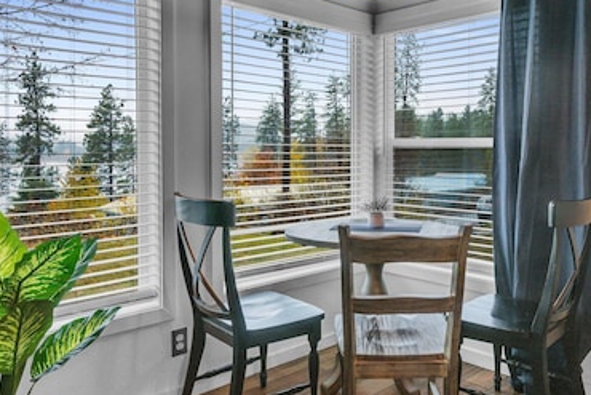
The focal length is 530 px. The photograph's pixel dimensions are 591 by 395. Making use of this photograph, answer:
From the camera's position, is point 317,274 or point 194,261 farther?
point 317,274

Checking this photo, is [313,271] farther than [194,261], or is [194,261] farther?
[313,271]

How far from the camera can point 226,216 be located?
2124 millimetres

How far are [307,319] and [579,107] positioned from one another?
1.55 m

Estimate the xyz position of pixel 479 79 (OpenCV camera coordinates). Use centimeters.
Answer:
(109, -70, 300)

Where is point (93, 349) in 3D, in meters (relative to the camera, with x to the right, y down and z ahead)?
(-0.84, 0.63, 2.46)

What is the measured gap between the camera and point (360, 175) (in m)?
3.64

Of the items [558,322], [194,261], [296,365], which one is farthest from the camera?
[296,365]

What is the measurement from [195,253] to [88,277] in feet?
1.58

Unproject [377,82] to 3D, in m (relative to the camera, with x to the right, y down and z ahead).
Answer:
(0.57, -0.80, 3.60)

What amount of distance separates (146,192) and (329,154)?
126 cm

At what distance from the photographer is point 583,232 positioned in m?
2.29

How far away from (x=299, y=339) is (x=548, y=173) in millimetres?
1678

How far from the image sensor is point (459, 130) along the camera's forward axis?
10.3ft

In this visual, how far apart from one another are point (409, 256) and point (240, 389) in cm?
93

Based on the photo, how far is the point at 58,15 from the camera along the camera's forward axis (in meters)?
2.36

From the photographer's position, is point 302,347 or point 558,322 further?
point 302,347

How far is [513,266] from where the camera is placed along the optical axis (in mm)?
2563

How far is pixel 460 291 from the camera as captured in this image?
179cm

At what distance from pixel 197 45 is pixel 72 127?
69 cm

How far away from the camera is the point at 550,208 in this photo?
1.91 meters

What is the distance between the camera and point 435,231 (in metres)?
2.61

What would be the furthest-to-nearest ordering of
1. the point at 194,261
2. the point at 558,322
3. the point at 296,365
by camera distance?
the point at 296,365, the point at 194,261, the point at 558,322
